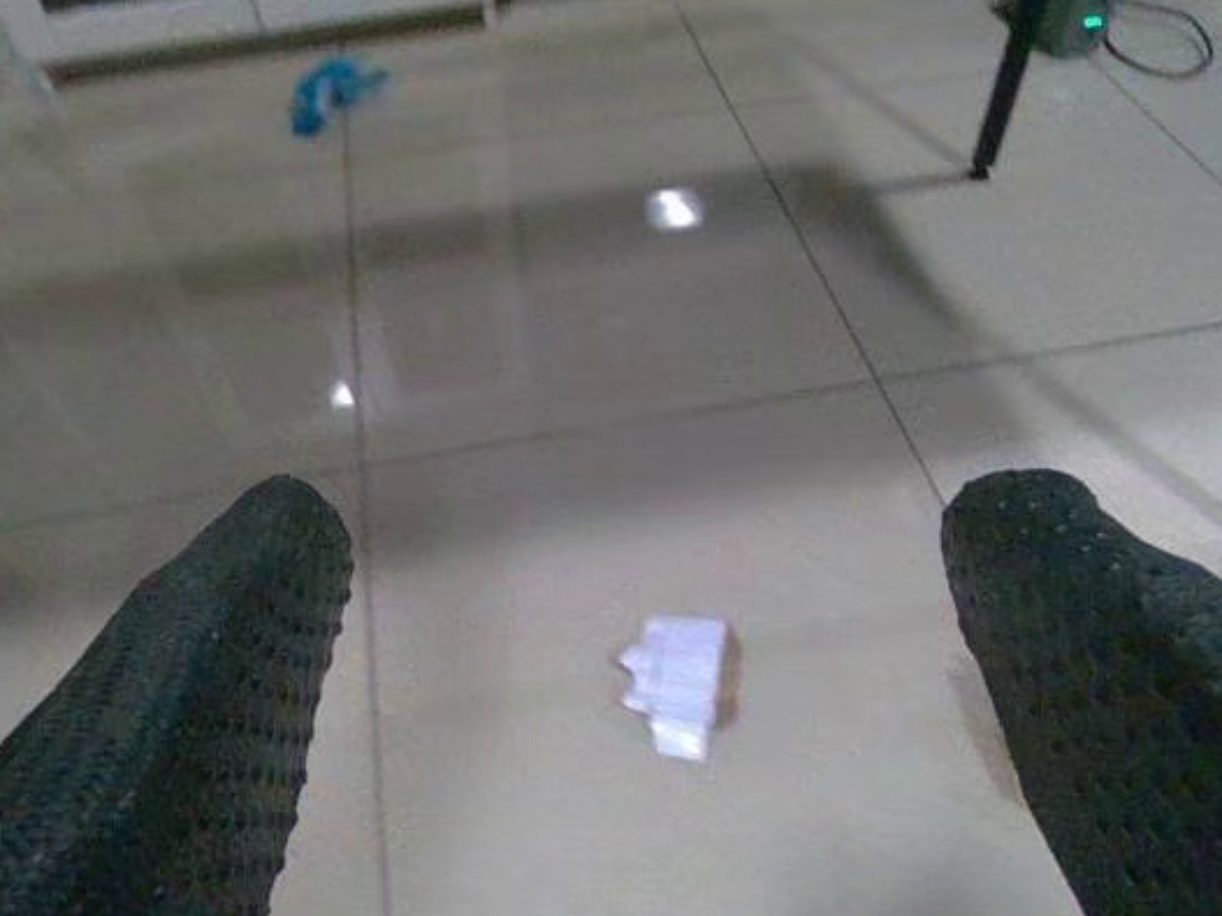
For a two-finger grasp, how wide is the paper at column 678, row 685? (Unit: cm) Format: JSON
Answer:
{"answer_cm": 7.5}
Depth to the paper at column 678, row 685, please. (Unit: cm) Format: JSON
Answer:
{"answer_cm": 76.1}
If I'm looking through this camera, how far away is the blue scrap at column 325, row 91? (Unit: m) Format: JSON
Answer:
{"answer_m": 1.320}
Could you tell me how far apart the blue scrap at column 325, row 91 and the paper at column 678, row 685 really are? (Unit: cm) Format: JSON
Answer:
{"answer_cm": 99.8}
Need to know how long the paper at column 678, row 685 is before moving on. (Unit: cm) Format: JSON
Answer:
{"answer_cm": 11.4}
